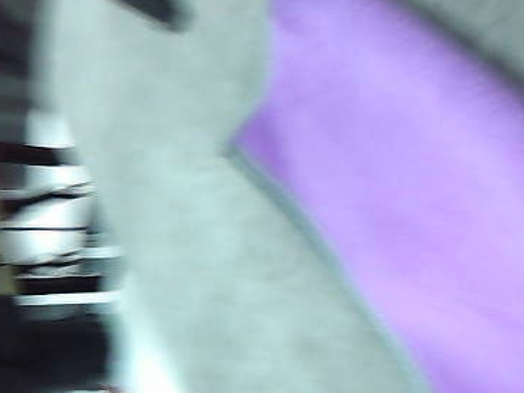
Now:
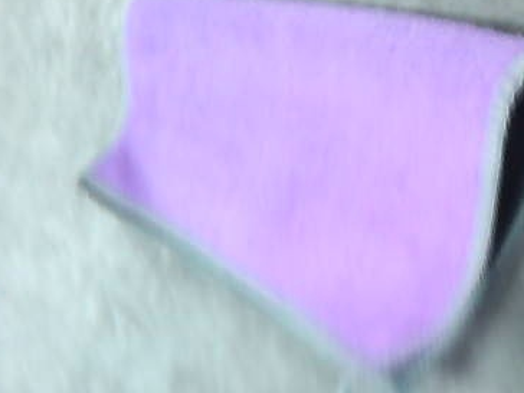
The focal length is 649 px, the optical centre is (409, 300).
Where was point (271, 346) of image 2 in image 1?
[386, 362]
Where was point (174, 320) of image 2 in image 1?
[304, 291]
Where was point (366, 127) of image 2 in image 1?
[501, 222]
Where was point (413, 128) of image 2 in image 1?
out of view
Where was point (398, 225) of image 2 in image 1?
[514, 333]
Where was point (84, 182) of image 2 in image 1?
[229, 141]
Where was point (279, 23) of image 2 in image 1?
[431, 65]
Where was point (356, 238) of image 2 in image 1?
[474, 321]
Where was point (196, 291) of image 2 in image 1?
[325, 275]
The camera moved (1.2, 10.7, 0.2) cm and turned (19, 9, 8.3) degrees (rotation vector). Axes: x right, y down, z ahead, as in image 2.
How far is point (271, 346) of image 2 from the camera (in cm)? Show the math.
In image 1: (386, 362)
Lens distortion: small
Without the rotation = (386, 362) rotated by (-19, -9, -8.3) degrees = (302, 609)
Disparity in y = 609 - 346 = 263 px
Pixels from centre = 609 - 300 = 309 px
Depth = (focal length · move down - pixels from centre · move ahead) / disparity = (649 · 10.7 - 309 · 0.2) / 263 = (6944.3 - 61.8) / 263 = 6882.5 / 263 = 26.2 cm
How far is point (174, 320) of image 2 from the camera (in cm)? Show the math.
In image 1: (304, 291)
Lens distortion: small
Without the rotation = (304, 291) rotated by (-19, -9, -8.3) degrees = (202, 543)
Disparity in y = 543 - 320 = 223 px
Pixels from centre = 543 - 300 = 243 px
Depth = (focal length · move down - pixels from centre · move ahead) / disparity = (649 · 10.7 - 243 · 0.2) / 223 = (6944.3 - 48.6) / 223 = 6895.7 / 223 = 30.9 cm
